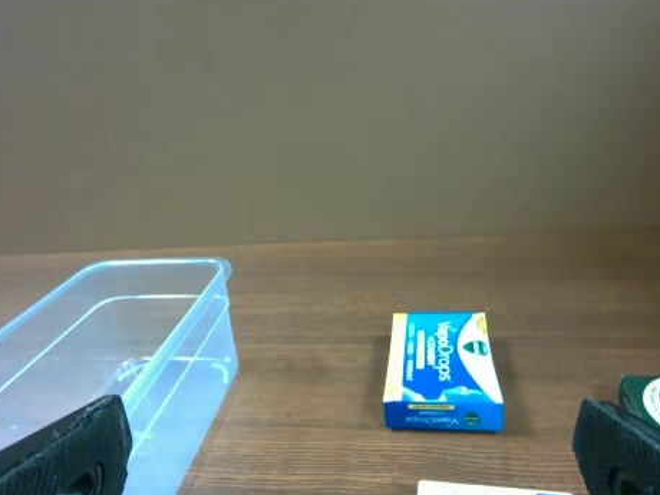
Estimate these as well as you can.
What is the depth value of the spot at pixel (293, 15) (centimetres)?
51.6 centimetres
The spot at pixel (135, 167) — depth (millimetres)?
632 millimetres
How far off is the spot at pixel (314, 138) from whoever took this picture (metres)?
0.579 metres
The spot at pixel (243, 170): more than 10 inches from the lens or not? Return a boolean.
true
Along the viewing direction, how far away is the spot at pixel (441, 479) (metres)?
0.290 metres
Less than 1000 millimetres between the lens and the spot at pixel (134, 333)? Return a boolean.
true
